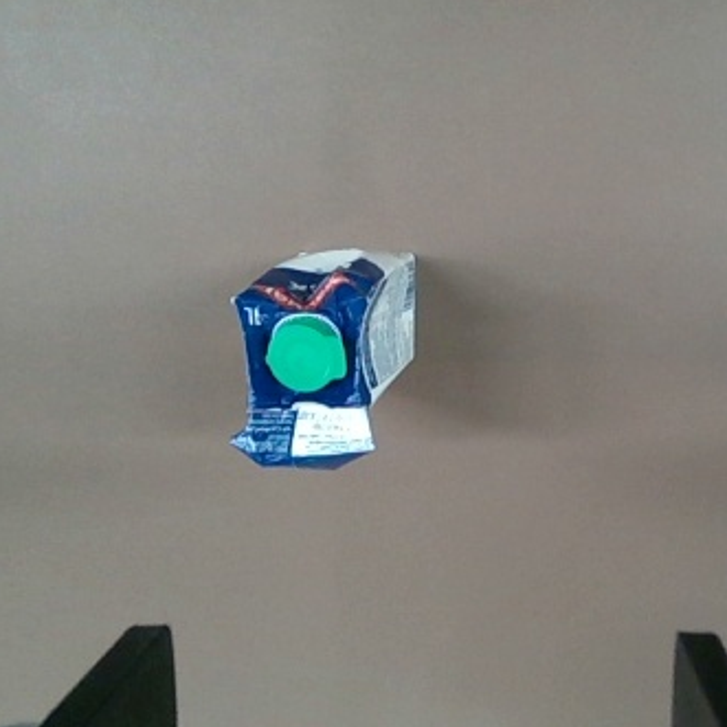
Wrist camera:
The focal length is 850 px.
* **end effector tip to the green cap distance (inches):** 8.7
